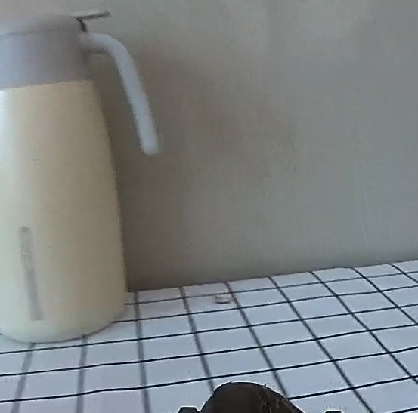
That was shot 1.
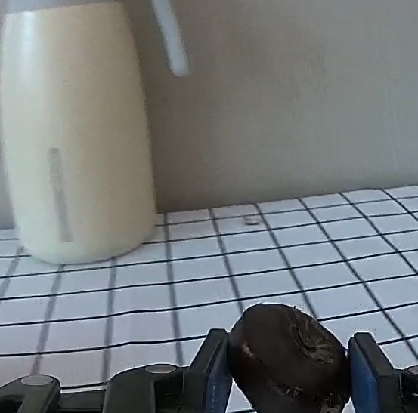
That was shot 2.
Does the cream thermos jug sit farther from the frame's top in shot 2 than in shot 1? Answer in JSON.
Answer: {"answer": "no"}
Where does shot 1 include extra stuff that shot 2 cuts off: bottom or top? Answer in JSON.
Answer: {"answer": "top"}
